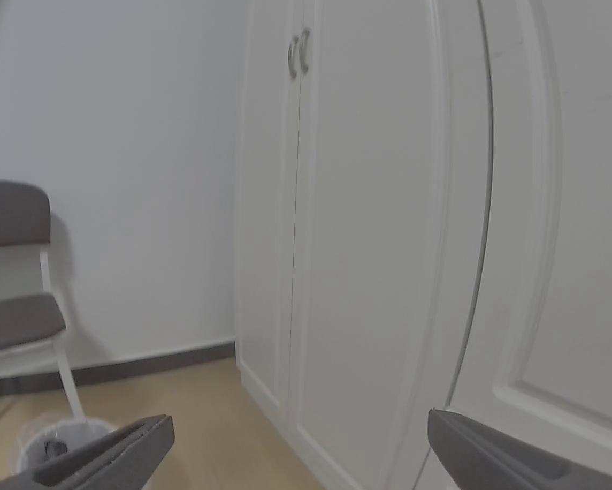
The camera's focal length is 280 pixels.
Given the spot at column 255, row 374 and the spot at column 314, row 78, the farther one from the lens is the spot at column 255, row 374.
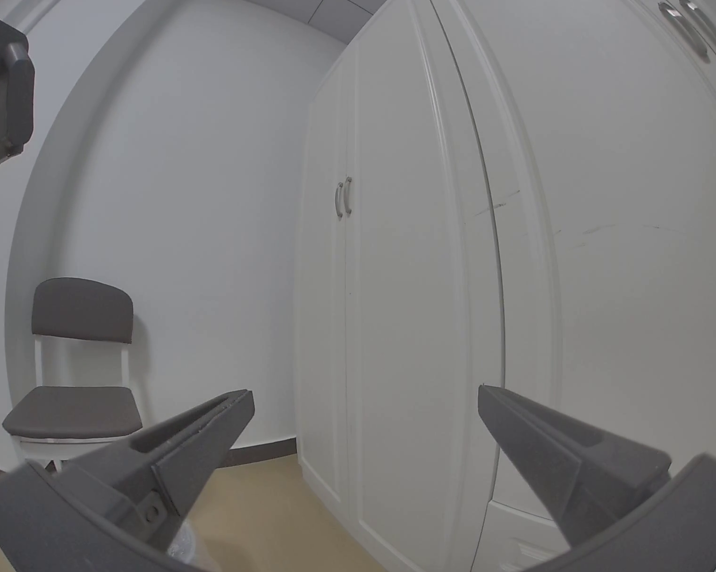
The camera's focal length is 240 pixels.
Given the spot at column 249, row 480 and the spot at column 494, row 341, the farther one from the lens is the spot at column 249, row 480.
